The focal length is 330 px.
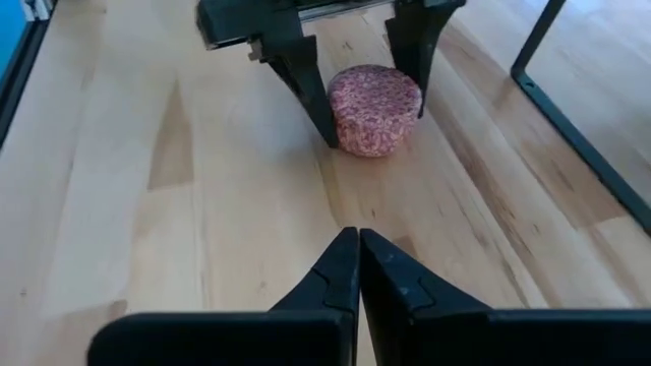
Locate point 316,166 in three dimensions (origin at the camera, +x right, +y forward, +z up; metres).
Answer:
(-0.011, 0.228, 0.013)

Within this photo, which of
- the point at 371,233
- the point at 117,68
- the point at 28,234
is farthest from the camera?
the point at 117,68

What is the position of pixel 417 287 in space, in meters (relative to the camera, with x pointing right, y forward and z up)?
(0.017, 0.066, -0.021)

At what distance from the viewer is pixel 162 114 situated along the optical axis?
0.26m

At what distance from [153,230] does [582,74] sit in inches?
14.27

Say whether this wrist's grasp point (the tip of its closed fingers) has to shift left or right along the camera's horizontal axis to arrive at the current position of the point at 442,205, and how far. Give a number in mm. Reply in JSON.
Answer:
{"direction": "right", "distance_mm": 60}

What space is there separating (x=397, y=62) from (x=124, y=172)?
0.21 meters

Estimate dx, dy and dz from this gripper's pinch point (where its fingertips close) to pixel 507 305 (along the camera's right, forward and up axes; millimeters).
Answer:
(83, 67, -47)

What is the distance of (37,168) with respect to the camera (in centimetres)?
22.5

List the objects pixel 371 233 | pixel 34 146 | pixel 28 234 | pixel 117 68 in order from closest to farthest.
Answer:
pixel 371 233
pixel 28 234
pixel 34 146
pixel 117 68

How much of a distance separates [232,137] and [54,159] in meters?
0.12

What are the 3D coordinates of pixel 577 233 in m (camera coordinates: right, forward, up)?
(0.150, 0.200, -0.030)

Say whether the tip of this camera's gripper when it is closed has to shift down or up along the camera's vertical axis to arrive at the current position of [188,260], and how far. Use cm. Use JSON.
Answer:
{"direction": "down", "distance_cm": 2.6}

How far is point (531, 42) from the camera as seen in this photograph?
0.26 meters

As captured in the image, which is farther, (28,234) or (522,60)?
(522,60)

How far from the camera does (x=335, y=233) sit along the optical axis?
20.0cm

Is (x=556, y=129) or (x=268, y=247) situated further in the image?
(x=556, y=129)

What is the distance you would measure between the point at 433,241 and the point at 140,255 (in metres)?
0.17

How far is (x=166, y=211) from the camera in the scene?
0.680 feet

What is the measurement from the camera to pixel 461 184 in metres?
0.22

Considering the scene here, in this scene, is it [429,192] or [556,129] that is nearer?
[429,192]

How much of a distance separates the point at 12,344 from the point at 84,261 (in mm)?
46

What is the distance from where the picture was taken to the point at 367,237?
96 millimetres

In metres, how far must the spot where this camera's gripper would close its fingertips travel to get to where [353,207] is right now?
0.10

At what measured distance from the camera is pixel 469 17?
0.34m

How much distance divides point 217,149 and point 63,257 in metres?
0.11

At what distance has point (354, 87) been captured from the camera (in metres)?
0.22
